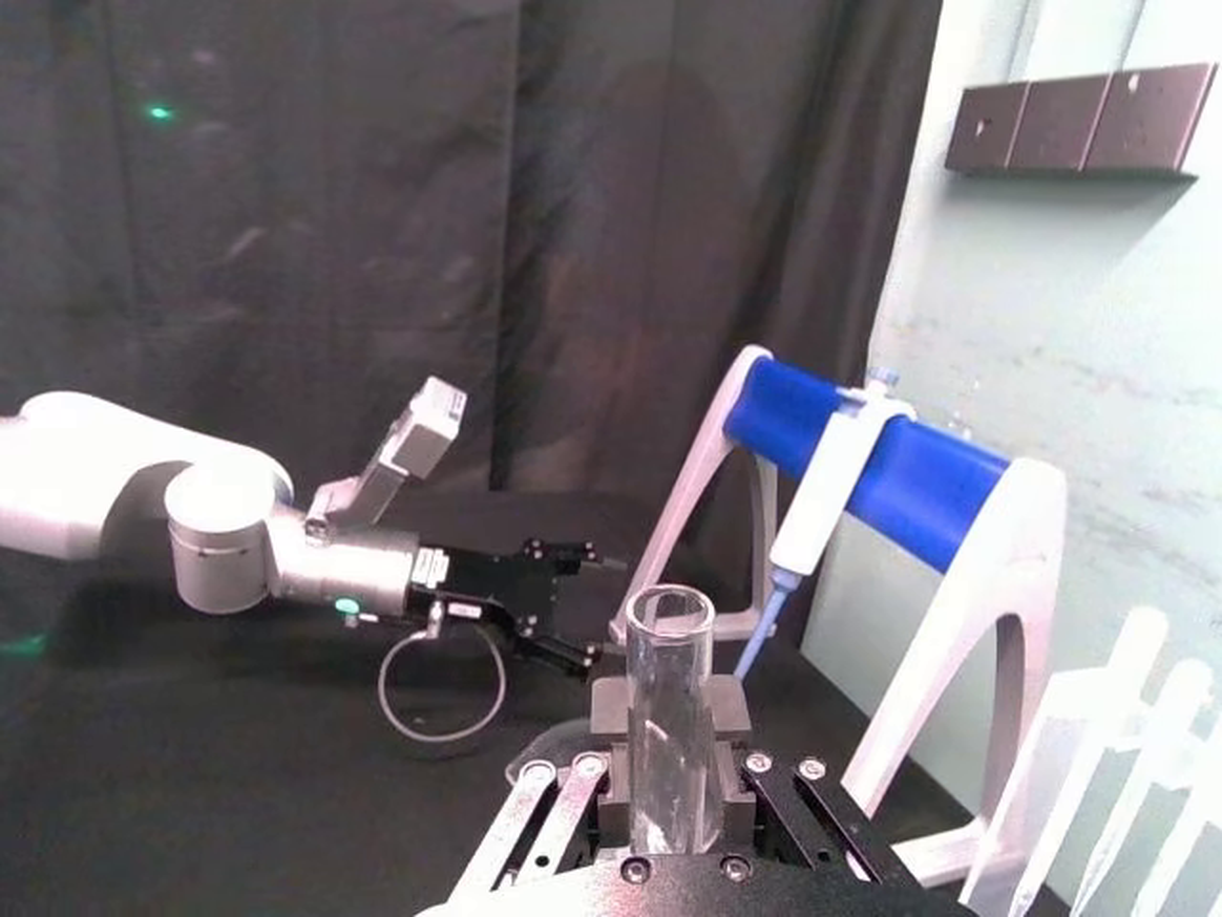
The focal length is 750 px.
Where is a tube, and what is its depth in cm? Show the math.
Pixel: (671, 707)
Edges: (626, 722), (712, 720)
Size in pixels = sqrt((712 - 626)^2 + (722 - 720)^2) = 86 px
True size ≈ 1.6 cm
Distance from the camera = focal length * true size / size in pixels = 750 * 1.6 / 86 = 14.0 cm
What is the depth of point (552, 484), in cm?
100.0
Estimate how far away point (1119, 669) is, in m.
0.340
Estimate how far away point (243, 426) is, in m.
0.836
